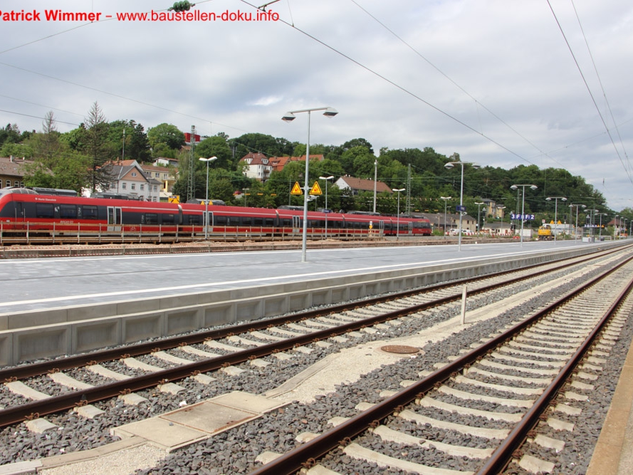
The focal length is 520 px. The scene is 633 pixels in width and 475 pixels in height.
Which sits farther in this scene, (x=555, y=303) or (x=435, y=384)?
(x=555, y=303)

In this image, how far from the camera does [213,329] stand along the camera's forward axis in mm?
10498

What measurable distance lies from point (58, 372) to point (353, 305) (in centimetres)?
808

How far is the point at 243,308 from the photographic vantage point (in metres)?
11.8

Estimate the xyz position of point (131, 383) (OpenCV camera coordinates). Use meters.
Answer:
(-2.39, 1.89, 6.71)

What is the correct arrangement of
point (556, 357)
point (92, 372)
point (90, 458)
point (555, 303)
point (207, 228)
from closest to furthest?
point (90, 458) < point (92, 372) < point (556, 357) < point (555, 303) < point (207, 228)

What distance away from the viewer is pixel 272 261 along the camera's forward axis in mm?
24138

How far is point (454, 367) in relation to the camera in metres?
7.88

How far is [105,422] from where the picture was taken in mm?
5647

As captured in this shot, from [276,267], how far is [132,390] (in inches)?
563

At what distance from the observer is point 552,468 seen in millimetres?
4877

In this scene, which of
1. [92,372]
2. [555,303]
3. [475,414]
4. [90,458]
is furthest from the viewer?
[555,303]

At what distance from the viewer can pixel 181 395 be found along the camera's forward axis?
6.61 meters

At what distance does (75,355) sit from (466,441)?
6.28 metres

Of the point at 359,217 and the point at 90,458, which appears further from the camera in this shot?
the point at 359,217

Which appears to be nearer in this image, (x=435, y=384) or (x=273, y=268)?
(x=435, y=384)

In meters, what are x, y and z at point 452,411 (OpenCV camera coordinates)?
(1.66, 2.12, 6.30)

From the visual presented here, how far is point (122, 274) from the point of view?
16617mm

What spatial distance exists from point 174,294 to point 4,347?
412cm

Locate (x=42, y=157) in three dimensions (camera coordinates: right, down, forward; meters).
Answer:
(-38.73, -11.27, 73.49)

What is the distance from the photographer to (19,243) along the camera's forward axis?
2885cm

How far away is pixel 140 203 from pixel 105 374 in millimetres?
31529

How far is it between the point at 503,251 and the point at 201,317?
4175 centimetres
